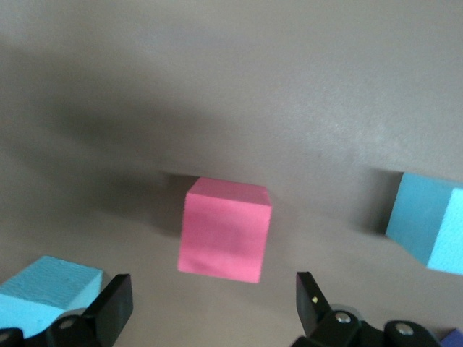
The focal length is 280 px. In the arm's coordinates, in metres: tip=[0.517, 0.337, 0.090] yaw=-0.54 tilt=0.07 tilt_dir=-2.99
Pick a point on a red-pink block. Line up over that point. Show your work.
Red-pink block: at (225, 230)
Where the gripper would land: (220, 249)
Gap right in the picture ≈ 0.004 m
Gap up in the picture ≈ 0.015 m
Picture right, in the arm's axes = (cos(yaw), sin(yaw)) = (cos(-0.54), sin(-0.54)) = (0.858, -0.514)
Picture up, in the arm's axes = (-sin(yaw), cos(yaw)) = (0.514, 0.858)
Move = gap right · picture right + gap up · picture up = 0.004 · (0.858, -0.514) + 0.015 · (0.514, 0.858) = (0.011, 0.011) m
New position = tip + move = (0.517, 0.337) + (0.011, 0.011) = (0.528, 0.348) m
Length of the move = √(0.011² + 0.011²) = 0.016 m
Lined up to begin with (within 0.02 m)? 0.016 < 0.02, so yes
